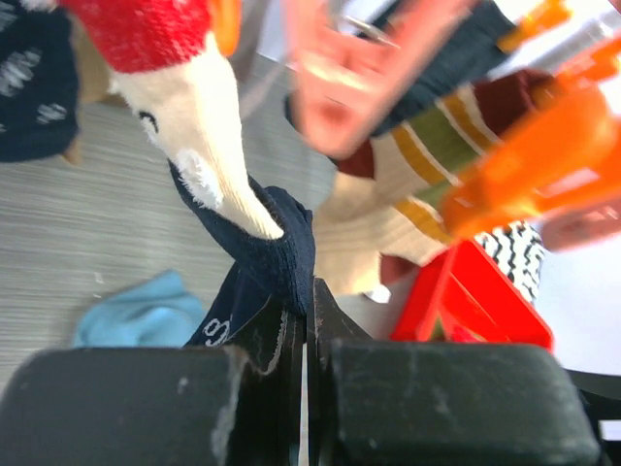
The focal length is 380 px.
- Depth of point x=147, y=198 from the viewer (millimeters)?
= 417
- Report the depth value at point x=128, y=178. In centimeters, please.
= 41.2
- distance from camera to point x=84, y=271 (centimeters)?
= 36.1
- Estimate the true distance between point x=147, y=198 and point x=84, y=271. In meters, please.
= 0.101
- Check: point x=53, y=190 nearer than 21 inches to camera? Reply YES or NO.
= YES
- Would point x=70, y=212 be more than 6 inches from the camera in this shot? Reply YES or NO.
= YES
